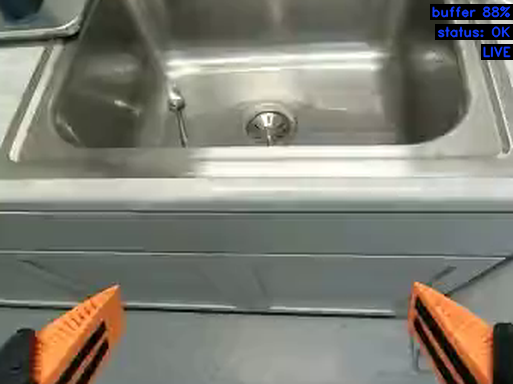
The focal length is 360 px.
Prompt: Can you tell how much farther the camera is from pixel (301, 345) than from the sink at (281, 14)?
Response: 404 mm

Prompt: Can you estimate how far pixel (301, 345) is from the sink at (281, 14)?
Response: 928 mm

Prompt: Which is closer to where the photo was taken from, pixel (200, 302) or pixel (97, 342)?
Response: Pixel (97, 342)

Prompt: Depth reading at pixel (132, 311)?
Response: 1223 mm

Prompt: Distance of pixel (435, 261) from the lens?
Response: 579 mm

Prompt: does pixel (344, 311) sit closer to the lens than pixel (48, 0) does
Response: No

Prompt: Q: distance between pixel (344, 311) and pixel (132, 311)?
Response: 702 mm

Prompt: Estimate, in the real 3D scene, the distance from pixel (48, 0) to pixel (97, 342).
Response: 665 mm

